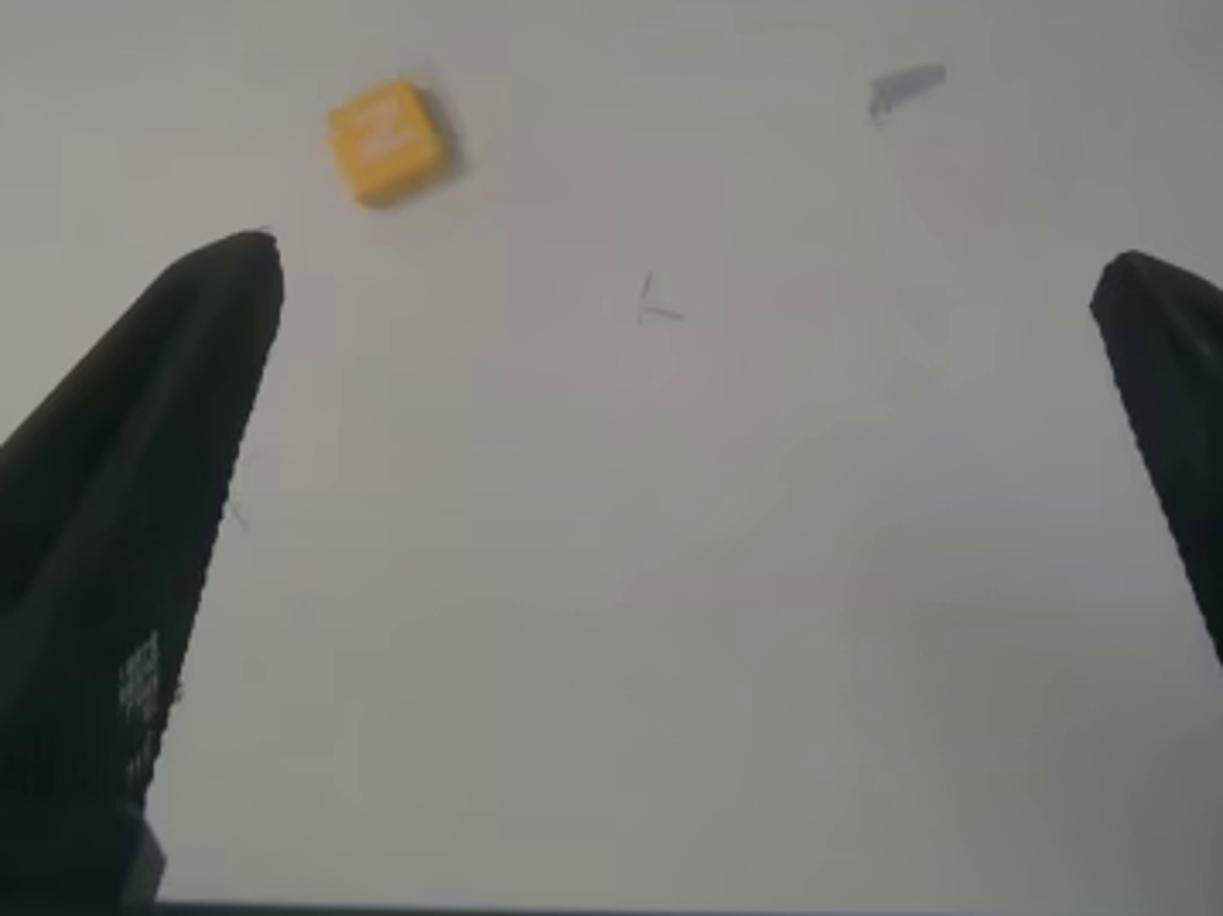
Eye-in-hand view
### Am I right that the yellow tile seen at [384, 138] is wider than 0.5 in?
Yep.

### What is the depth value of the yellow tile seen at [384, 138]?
The depth is 34.8 cm.

